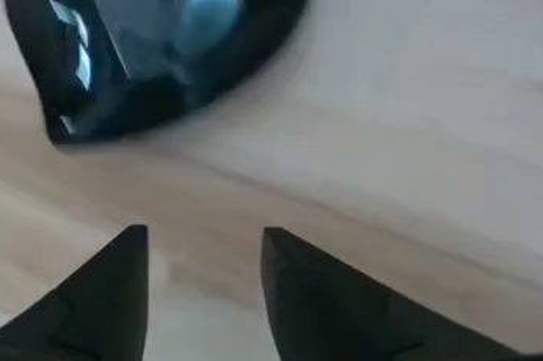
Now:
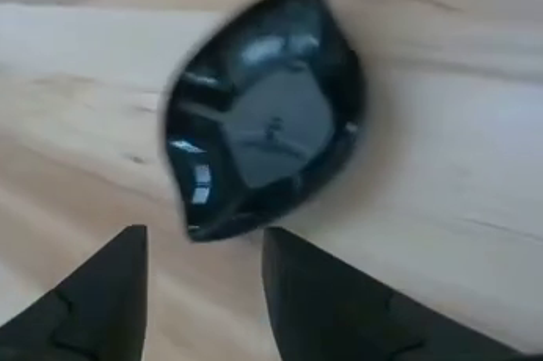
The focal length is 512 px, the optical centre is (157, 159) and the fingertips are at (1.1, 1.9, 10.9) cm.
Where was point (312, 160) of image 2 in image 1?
[216, 44]
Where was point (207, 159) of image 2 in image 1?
[74, 33]
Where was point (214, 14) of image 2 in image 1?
out of view
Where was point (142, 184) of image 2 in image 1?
out of view
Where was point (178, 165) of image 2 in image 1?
[30, 39]
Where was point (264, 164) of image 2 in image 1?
[151, 44]
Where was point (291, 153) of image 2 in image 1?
[189, 32]
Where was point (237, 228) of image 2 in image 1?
[120, 131]
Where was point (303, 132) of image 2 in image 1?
[207, 4]
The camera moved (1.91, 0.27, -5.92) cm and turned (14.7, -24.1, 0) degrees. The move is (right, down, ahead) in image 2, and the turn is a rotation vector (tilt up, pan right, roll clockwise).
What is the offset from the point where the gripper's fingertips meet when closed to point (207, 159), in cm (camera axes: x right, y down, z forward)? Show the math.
Same point in image 1: (74, 33)
Lens distortion: small
Corrected for the turn = (74, 33) rotated by (-14.7, 24.1, 0) degrees = (294, 168)
Parallax in x = 294 - 207 = 87 px
Pixels from centre = 294 - 157 = 137 px
Depth = (focal length * move right - pixels from centre * move ahead) / parallax = (512 * 1.91 - 137 * (-5.92)) / 87 = (977.92 - (-811.04)) / 87 = 1788.96 / 87 = 20.6 cm
Right of the camera = (x - centre x) * depth / focal length = (207 - 157) * 20.6 / 512 = 2.0 cm
Down from the camera = (y - centre y) * depth / focal length = (159 - 159) * 20.6 / 512 = 0.0 cm
From the fingertips = (right, down, depth) - fingertips = (2.0, 0.0, 20.6) - (1.1, 1.9, 10.9) = (0.9, -1.9, 9.7) cm
If I closed now, would that point be between the fingertips? no
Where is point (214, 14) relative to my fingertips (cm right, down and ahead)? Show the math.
Same point in image 1: out of view, so can't triangulate
Depth by eye: about 26.4 cm
Right of the camera = (x - centre x) * depth / focal length = (214 - 157) * 26.4 / 512 = 2.9 cm
Down from the camera = (y - centre y) * depth / focal length = (14 - 159) * 26.4 / 512 = -7.5 cm
From the fingertips = (right, down, depth) - fingertips = (2.9, -7.5, 26.4) - (1.1, 1.9, 10.9) = (1.8, -9.4, 15.5) cm
If I closed now, would that point be between the fingertips? no
